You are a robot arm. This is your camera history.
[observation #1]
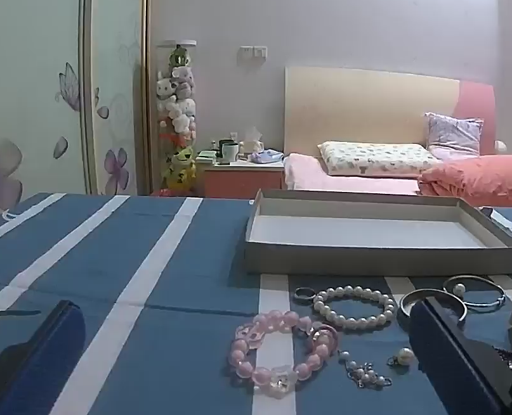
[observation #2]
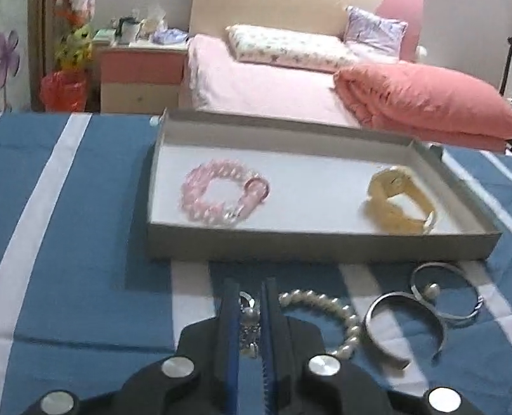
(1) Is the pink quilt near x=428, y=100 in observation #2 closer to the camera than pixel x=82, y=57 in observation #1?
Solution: yes
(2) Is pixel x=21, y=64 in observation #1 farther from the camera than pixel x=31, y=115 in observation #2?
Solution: yes
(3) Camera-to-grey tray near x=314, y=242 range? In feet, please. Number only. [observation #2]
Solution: 0.9
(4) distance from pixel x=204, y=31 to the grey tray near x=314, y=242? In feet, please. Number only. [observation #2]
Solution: 6.7
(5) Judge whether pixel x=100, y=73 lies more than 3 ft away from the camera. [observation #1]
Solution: yes
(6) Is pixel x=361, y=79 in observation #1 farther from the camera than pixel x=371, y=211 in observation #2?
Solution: yes
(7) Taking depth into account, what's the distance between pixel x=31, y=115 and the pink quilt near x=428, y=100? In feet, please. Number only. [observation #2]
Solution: 4.0
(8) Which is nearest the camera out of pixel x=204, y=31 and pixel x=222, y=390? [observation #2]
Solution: pixel x=222, y=390
